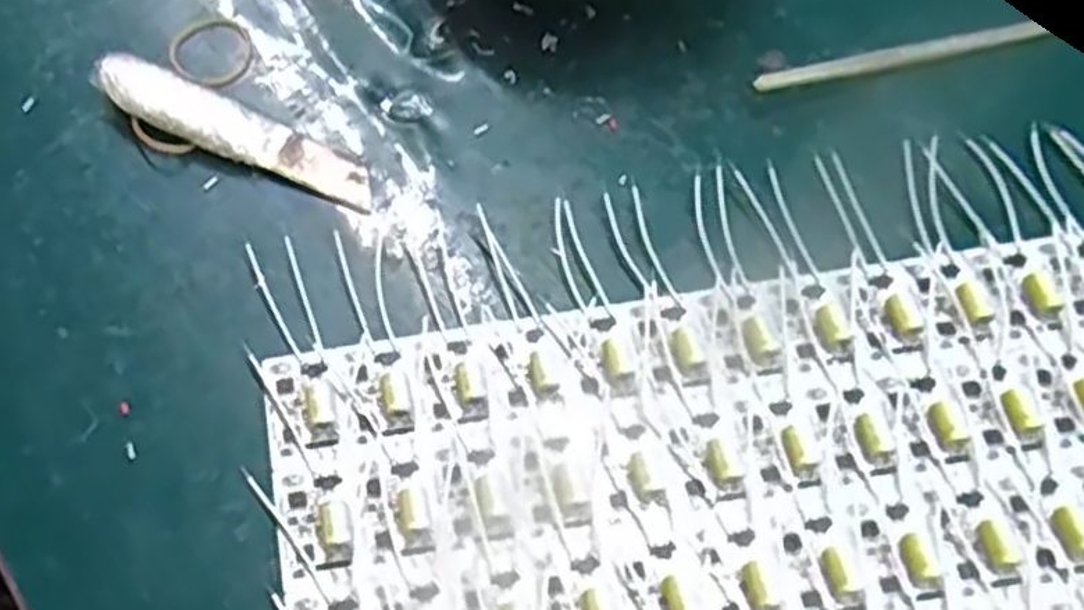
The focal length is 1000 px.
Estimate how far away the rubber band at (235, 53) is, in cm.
36.2
